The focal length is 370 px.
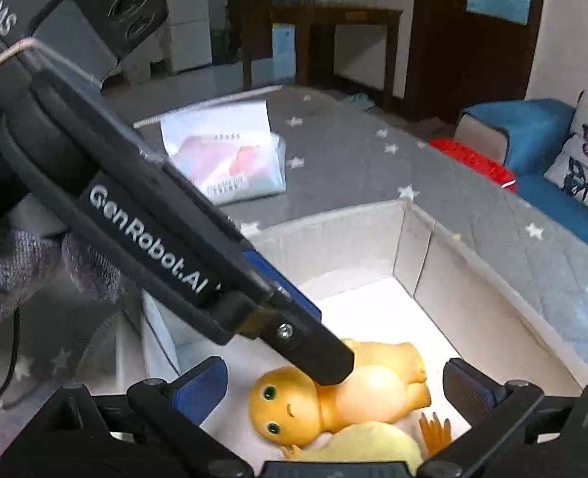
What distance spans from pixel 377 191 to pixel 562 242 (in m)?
0.222

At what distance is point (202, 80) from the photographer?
131.61 inches

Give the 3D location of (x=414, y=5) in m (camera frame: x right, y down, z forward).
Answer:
(0.667, -1.437, 1.805)

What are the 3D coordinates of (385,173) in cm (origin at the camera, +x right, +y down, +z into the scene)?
(11.2, -8.3, 44.1)

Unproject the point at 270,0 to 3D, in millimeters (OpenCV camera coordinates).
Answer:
(-333, -2647, 3442)

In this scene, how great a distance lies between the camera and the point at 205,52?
3.708 metres

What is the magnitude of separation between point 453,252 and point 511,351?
0.066 metres

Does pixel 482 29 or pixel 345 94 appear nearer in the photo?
pixel 482 29

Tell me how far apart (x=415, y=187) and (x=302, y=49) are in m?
1.816

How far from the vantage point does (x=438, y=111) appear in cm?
216.3

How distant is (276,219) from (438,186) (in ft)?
0.651

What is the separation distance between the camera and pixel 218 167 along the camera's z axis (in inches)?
14.33

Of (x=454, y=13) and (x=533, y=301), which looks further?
(x=454, y=13)

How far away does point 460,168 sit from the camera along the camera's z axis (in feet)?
1.476

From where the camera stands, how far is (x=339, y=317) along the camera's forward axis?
0.265m

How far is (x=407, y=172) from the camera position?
0.442 m

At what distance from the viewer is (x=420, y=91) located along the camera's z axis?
209.6 centimetres

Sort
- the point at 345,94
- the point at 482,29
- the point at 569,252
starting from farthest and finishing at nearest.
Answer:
the point at 345,94 → the point at 482,29 → the point at 569,252

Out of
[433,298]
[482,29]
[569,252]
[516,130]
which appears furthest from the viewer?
[482,29]

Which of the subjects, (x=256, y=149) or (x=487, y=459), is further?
(x=256, y=149)

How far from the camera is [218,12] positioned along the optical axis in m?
3.666

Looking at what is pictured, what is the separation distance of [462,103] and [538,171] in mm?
1072

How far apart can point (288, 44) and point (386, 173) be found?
3649 mm
